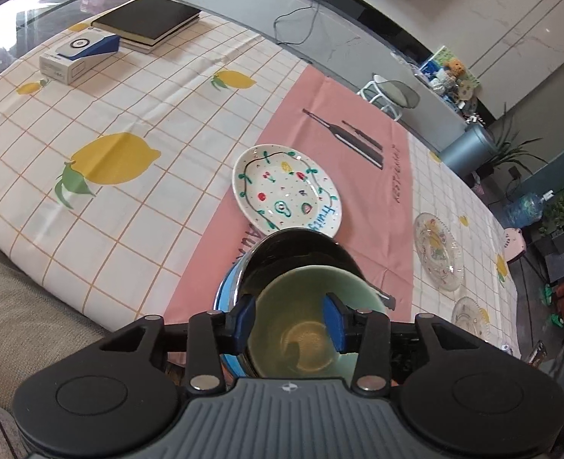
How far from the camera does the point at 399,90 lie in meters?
1.265

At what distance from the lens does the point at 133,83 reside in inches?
12.16

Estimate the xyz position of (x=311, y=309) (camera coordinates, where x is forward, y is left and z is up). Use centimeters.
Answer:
(17.9, -1.9, -5.2)

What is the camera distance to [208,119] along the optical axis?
13.27 inches

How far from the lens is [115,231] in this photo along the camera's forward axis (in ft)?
0.742

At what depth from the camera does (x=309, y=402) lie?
2.09 inches

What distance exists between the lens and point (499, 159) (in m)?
1.611

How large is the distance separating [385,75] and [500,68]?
899mm

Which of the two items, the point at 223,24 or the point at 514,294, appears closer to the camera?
the point at 223,24

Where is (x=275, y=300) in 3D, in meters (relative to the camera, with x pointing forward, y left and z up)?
(0.169, 0.004, -0.043)

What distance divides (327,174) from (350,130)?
0.477ft

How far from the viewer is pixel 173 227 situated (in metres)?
0.255

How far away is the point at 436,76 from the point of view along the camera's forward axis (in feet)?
4.780

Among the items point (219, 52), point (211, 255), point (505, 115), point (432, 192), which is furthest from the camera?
point (505, 115)

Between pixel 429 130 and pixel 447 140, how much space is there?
15.7cm

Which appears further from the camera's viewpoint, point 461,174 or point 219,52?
point 461,174

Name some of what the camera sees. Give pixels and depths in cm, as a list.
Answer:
- lemon-print cloth (109,161): 24.9 cm
- green bowl (311,321): 17.8 cm
- black book (147,19): 35.2 cm
- blue-and-white box (79,57): 24.9 cm

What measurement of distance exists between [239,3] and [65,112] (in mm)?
1526
